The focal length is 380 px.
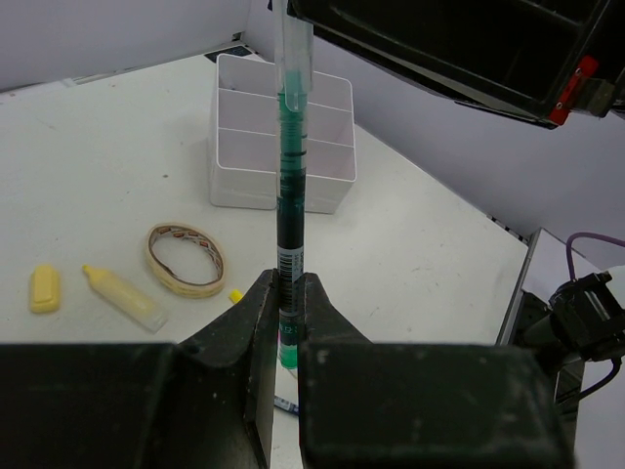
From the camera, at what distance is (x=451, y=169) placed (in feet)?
2.463

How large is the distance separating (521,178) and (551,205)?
7.2 cm

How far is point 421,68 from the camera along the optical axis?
4.16 inches

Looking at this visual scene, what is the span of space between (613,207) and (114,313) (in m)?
0.763

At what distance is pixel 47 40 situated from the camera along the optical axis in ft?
1.769

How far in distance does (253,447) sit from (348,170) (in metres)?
0.480

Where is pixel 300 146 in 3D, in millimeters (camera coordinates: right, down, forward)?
(-1, -27, 113)

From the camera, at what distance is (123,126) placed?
0.545 metres

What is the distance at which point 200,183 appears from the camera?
1.724 ft

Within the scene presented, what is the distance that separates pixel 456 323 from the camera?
516mm

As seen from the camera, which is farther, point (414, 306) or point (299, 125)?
point (414, 306)

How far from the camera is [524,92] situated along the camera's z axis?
0.108 m

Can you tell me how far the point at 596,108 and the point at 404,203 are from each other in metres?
0.537

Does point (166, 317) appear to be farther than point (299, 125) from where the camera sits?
Yes

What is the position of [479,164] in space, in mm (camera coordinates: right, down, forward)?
(327, -138, 717)

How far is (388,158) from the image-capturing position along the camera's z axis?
27.92 inches
